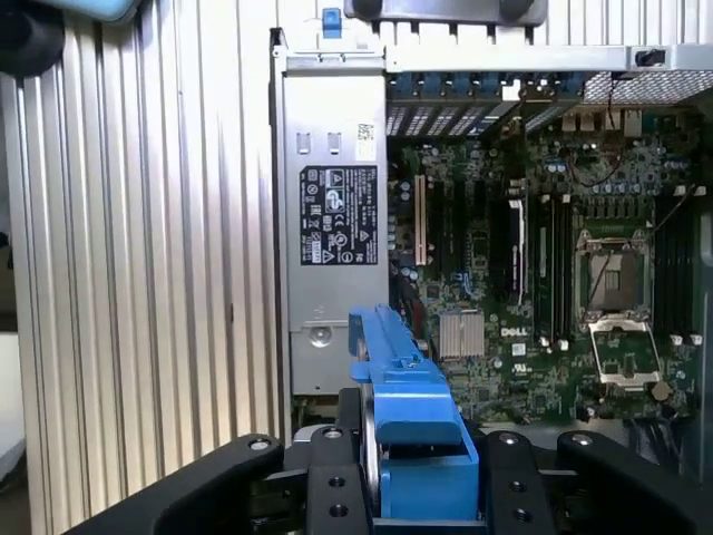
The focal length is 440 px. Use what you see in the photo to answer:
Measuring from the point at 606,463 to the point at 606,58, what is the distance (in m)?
0.28

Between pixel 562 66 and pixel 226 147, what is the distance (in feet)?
1.05

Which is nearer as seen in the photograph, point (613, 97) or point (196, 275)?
point (613, 97)

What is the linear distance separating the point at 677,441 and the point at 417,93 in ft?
1.48

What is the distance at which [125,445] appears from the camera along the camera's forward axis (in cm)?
47.4

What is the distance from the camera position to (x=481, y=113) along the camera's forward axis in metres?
0.36

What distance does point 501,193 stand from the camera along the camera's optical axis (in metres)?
0.40

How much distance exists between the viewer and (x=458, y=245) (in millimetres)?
441

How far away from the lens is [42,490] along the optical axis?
0.47 meters

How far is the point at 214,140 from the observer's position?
457 mm

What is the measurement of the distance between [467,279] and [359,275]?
0.606 feet

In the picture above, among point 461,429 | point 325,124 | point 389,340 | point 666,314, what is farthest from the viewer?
point 666,314

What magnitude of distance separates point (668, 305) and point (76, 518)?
669mm

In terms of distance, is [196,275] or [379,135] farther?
[196,275]

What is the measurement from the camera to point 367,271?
0.29 meters

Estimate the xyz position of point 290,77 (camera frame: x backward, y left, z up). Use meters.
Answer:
(-0.281, 0.042, 0.125)

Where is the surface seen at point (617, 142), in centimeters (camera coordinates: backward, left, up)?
(-43.6, -26.2, 13.1)

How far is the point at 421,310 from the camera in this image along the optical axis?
0.37m

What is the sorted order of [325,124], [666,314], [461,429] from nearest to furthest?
[461,429], [325,124], [666,314]

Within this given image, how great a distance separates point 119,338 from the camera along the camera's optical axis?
466mm

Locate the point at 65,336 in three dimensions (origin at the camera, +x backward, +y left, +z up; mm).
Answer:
(-466, 310, -67)

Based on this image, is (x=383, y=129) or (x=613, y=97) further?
(x=613, y=97)

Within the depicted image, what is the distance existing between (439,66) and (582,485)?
25.2 cm
